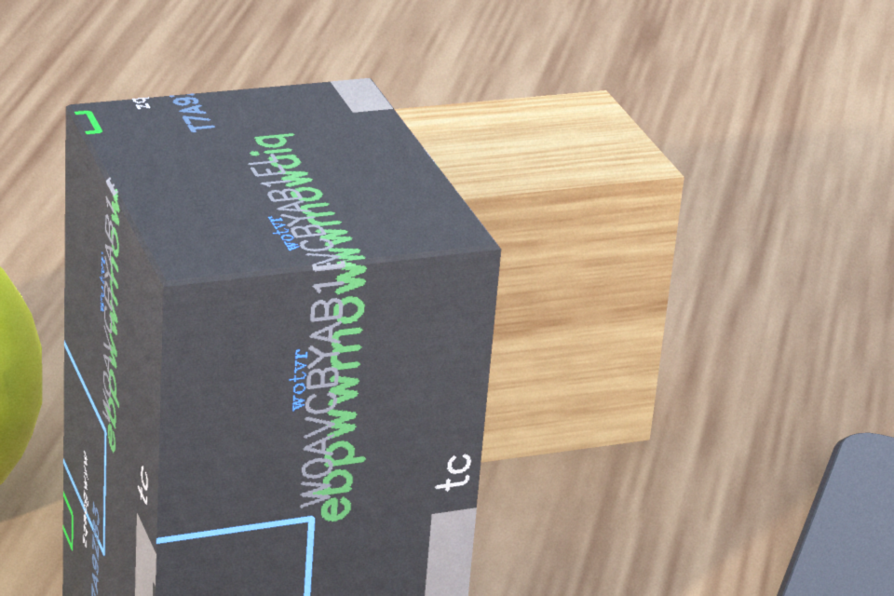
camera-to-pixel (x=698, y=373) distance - 74.1 cm
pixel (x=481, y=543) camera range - 66.3 cm
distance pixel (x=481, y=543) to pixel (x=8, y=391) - 12.1 cm
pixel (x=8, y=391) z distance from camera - 62.4 cm
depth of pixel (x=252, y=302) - 50.9 cm
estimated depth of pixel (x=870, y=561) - 65.4 cm
